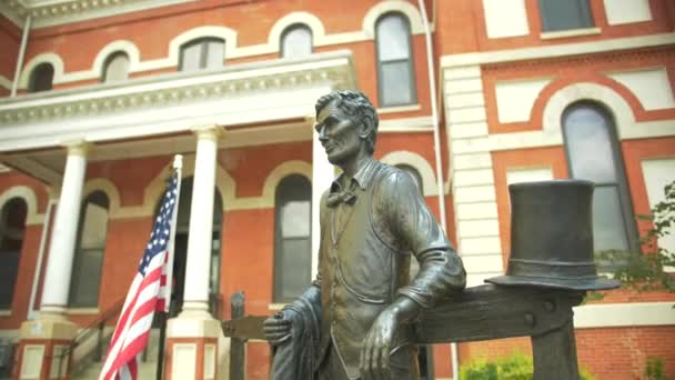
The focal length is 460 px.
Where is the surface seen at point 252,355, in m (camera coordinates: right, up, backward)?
(-2.07, -4.02, -11.27)

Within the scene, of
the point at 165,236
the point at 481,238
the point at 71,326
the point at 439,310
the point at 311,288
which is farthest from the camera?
the point at 71,326

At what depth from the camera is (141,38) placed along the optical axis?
1523 cm

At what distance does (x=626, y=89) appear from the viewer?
31.1ft

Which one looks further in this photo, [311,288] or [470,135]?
[470,135]

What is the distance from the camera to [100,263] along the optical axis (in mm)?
13500

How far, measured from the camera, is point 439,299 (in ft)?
5.74

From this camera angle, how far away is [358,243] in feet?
6.70

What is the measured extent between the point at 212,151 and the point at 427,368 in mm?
7393

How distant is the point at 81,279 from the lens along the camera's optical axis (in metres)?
13.5

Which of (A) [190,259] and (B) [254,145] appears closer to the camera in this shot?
(A) [190,259]

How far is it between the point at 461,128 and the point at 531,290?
8411 mm

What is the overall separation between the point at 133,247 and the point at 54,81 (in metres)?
6.77

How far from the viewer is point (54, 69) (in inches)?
618

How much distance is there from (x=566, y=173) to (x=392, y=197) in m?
8.31

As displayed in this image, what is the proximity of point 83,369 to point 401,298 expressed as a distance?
472 inches

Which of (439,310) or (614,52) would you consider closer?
(439,310)

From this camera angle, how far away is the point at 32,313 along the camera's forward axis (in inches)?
527

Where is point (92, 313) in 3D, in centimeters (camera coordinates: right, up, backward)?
(-677, -342, -1280)

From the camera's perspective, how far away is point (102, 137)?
430 inches

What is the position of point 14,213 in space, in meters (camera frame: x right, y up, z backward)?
(-10.52, -0.78, -15.09)

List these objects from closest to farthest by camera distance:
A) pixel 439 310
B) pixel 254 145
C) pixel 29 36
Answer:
1. pixel 439 310
2. pixel 254 145
3. pixel 29 36

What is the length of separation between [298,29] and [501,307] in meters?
13.8
